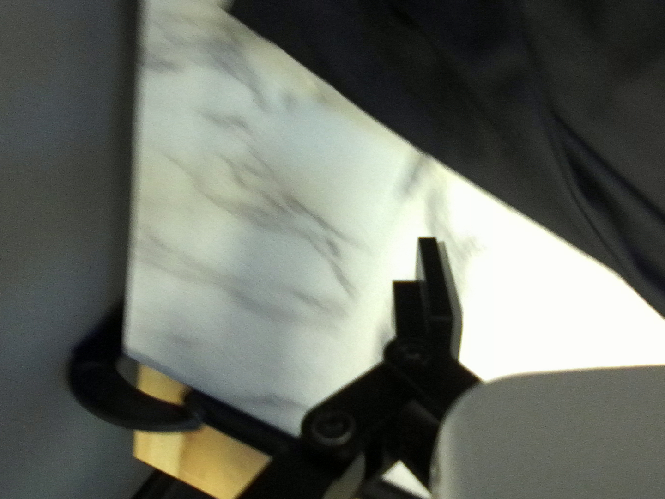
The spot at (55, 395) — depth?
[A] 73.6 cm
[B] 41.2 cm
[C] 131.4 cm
B
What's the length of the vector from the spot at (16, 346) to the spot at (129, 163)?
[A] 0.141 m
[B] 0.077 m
A
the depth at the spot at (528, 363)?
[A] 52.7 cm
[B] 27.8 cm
B
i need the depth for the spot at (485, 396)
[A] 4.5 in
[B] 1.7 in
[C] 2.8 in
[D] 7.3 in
C
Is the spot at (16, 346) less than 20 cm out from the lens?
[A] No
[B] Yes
A
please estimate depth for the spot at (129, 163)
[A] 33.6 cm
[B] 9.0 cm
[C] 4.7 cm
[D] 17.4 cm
A
